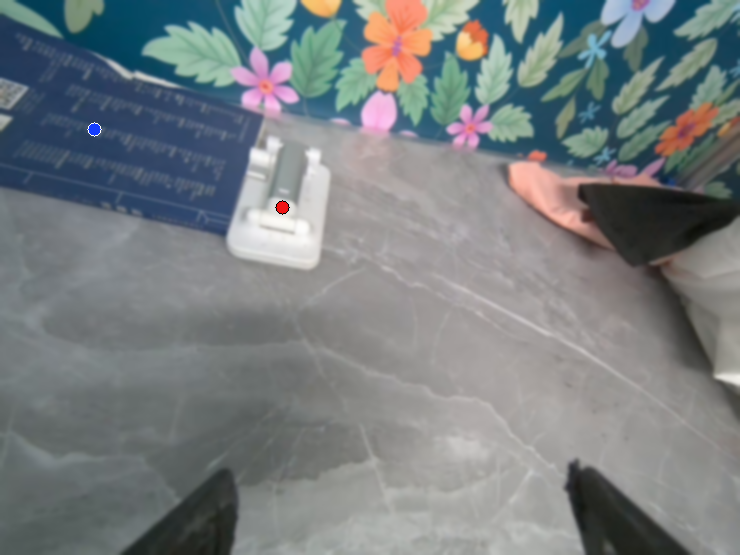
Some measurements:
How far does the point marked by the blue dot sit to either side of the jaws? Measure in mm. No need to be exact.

For the point marked by the blue dot: 226 mm to the left.

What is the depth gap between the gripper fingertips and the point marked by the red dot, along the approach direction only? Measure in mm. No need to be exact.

About 192 mm.

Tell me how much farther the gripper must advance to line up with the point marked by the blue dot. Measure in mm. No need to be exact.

The point marked by the blue dot is 215 mm ahead.

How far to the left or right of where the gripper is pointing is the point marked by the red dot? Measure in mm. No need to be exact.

Something like 90 mm to the left.

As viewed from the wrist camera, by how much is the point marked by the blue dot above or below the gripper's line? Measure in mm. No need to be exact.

78 mm up.

